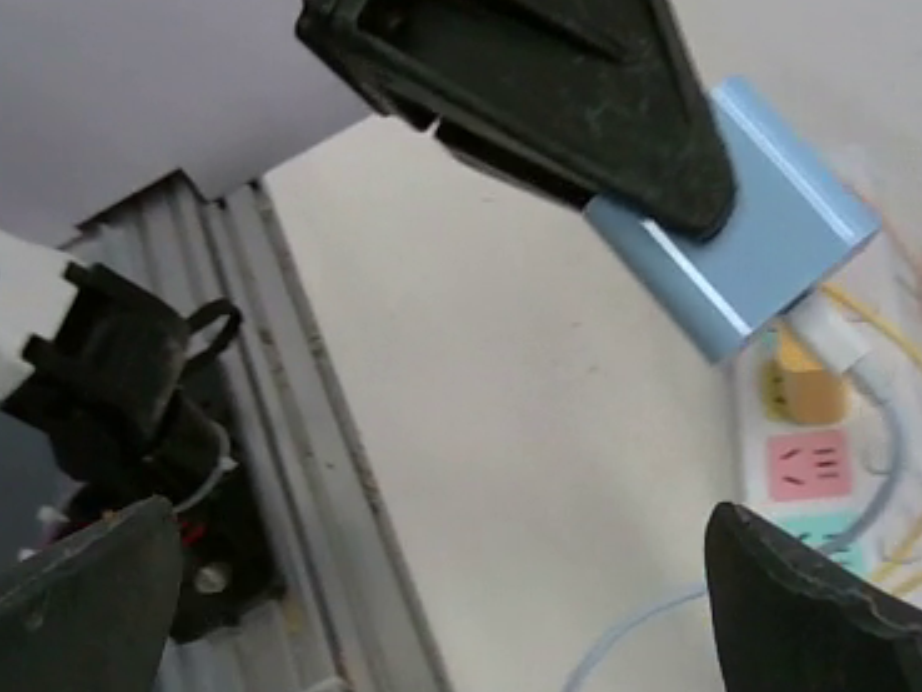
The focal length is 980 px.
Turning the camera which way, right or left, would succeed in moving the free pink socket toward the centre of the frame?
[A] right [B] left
[A] right
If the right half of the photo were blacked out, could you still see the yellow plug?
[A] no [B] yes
[A] no
